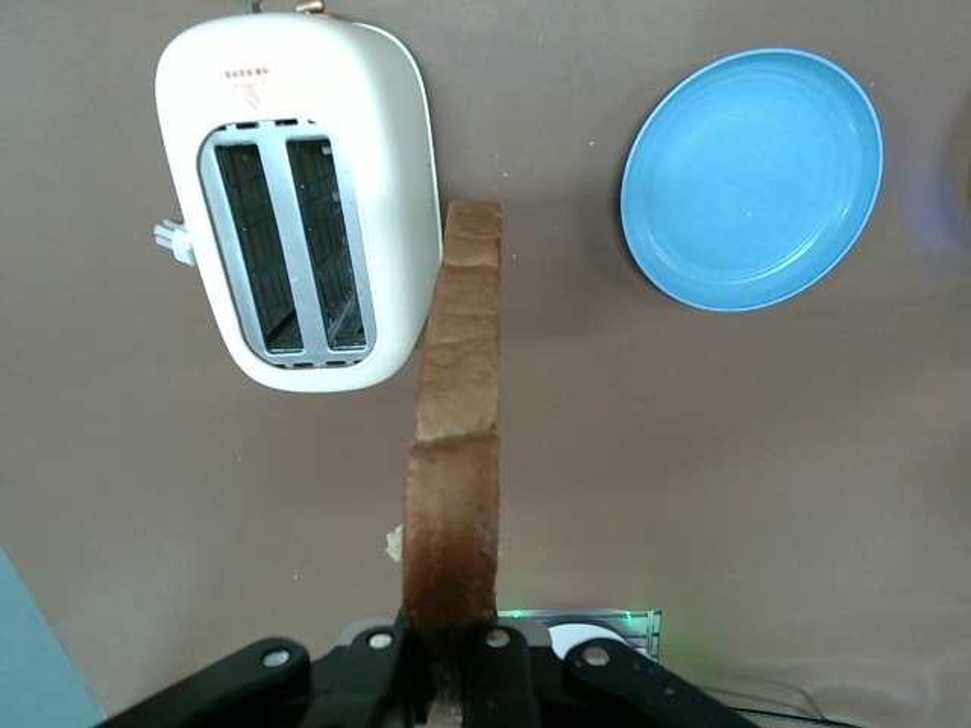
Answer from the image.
> Would the toaster survive a crop that discards the right half of the image? Format: JSON
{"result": "yes"}
> If this picture were projected onto a translucent screen, which side would the toaster be on for someone watching from behind it: right or left? Format: JSON
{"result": "right"}
